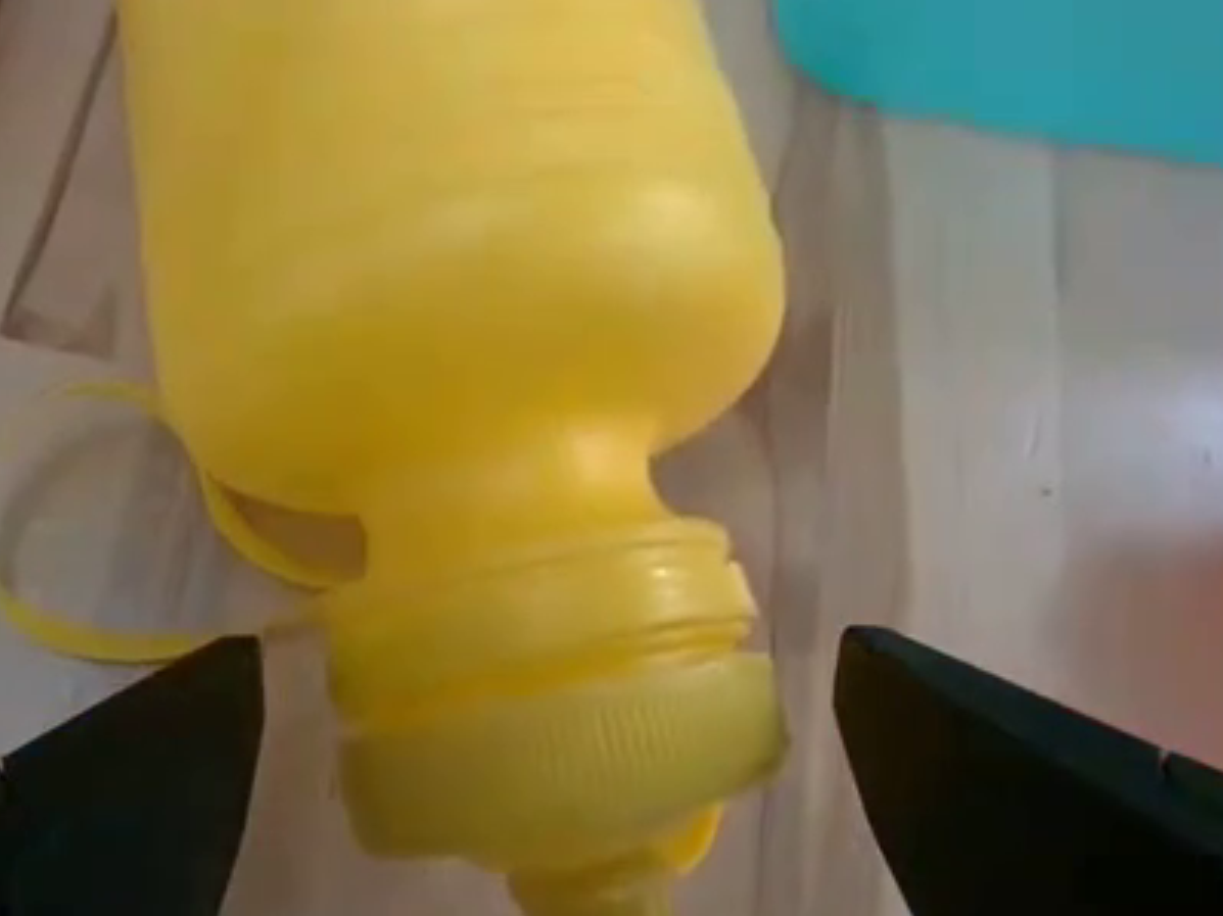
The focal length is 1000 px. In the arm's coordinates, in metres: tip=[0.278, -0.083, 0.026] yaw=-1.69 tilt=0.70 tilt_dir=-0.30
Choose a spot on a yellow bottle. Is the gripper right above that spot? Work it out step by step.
Yellow bottle: at (467, 274)
Going straight down, the gripper lands at: (574, 694)
Offset right in the picture ≈ -0.016 m
Offset up in the picture ≈ 0.033 m
Picture right, in the arm's axes = (cos(yaw), sin(yaw)) = (cos(-1.69), sin(-1.69)) = (-0.119, -0.993)
Picture up, in the arm's axes = (-sin(yaw), cos(yaw)) = (0.993, -0.119)
Move = offset right × picture right + offset up × picture up = -0.016 × (-0.119, -0.993) + 0.033 × (0.993, -0.119) = (0.035, 0.012) m
Target = tip + move = (0.278, -0.083) + (0.035, 0.012) = (0.313, -0.071) m
Length of the move = √(0.035² + 0.012²) = 0.037 m
Lined up (within 0.02 m)? 0.037 ≥ 0.02, so no
